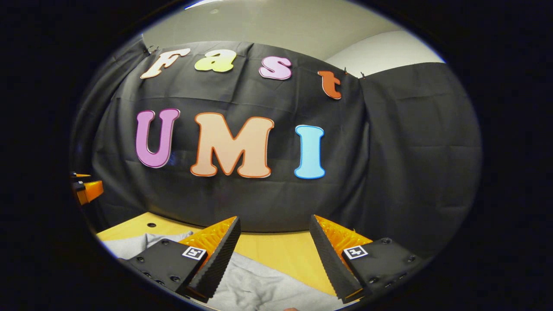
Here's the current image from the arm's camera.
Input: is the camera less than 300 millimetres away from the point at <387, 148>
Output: No
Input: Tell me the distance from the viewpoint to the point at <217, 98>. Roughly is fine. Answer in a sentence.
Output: Looking through the camera, the point at <217, 98> is about 620 millimetres away.
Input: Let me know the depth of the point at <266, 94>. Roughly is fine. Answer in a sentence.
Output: As far as I can tell, the point at <266, 94> is 719 millimetres from the camera.
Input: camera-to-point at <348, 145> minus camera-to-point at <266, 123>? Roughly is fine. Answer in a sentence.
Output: Compared with the point at <266, 123>, the point at <348, 145> is farther from the lens by 142 millimetres.
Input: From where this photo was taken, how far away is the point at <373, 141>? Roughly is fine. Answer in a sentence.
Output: As far as I can tell, the point at <373, 141> is 847 millimetres from the camera.
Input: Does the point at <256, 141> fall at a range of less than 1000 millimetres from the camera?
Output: Yes
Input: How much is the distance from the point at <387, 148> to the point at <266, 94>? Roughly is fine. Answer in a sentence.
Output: The point at <266, 94> lies at a distance from the point at <387, 148> of about 885 millimetres.
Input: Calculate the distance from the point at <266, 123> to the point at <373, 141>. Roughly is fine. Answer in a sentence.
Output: The real-world distance between the point at <266, 123> and the point at <373, 141> is approximately 795 millimetres.
